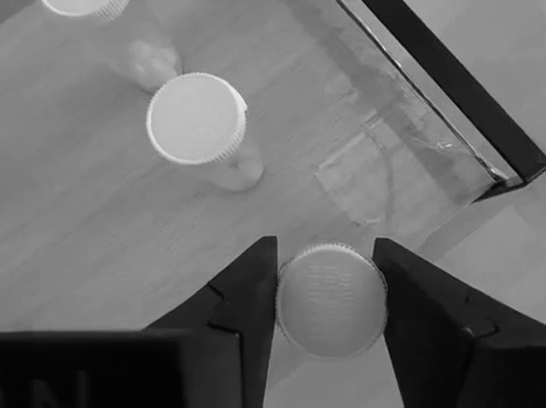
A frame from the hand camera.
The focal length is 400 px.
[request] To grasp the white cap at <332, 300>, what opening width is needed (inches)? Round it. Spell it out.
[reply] One inch
